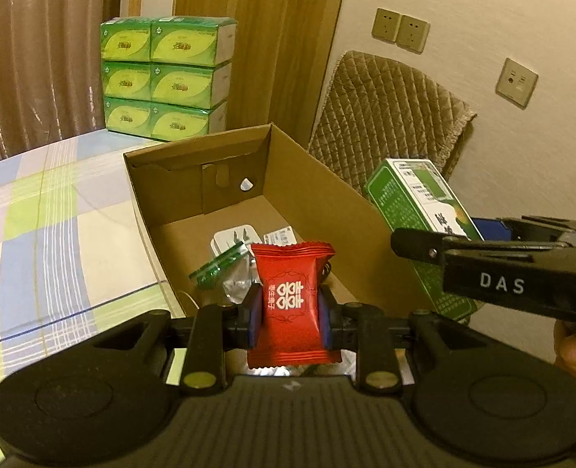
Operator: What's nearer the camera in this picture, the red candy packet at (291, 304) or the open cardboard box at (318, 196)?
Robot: red candy packet
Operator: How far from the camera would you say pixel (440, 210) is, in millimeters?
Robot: 186
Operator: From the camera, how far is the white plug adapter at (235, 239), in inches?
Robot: 14.9
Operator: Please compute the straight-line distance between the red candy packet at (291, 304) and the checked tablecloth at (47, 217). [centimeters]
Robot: 45.9
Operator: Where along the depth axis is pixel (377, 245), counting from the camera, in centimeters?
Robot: 32.4
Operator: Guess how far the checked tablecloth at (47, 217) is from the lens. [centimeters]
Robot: 38.6
